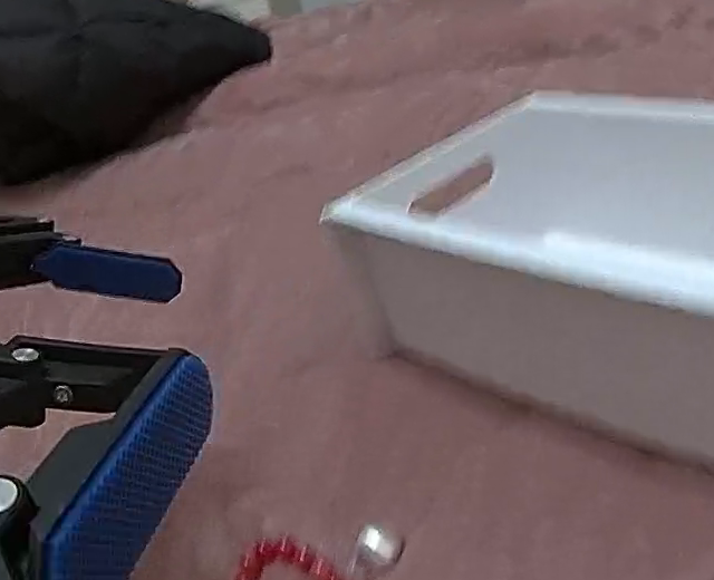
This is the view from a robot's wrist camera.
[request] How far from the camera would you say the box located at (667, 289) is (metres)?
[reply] 0.216 metres
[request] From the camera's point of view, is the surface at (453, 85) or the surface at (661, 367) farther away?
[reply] the surface at (453, 85)
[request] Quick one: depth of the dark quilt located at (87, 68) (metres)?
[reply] 0.713 metres
